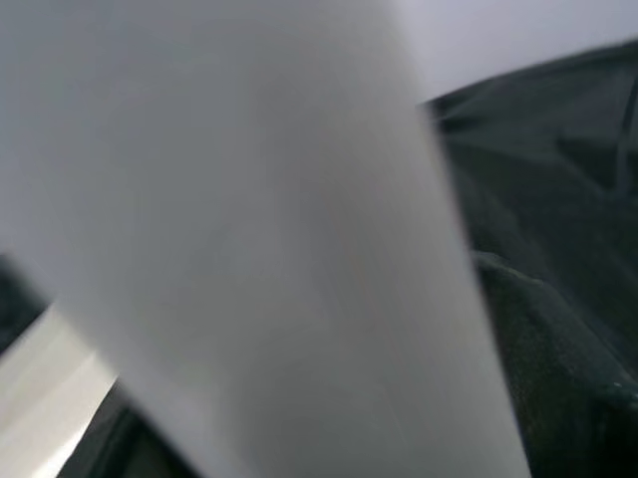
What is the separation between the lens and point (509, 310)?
0.066 meters

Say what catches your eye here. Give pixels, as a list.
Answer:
- blurred white leg (248,240)

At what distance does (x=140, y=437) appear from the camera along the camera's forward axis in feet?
0.205
